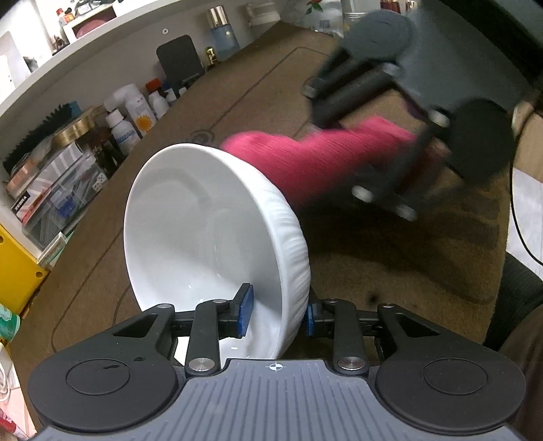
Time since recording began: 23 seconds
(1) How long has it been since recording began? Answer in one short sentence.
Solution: It has been 23 seconds since recording began.
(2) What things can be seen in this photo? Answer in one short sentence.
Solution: A white dish, a pink cloth, black gripper parts, a brown table, and assorted bottles and containers are in view.
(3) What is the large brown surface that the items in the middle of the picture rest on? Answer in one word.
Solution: Table
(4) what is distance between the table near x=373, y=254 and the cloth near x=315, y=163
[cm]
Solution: 8.3
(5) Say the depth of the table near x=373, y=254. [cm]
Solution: 17.4
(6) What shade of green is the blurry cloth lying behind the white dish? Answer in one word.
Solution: Pink
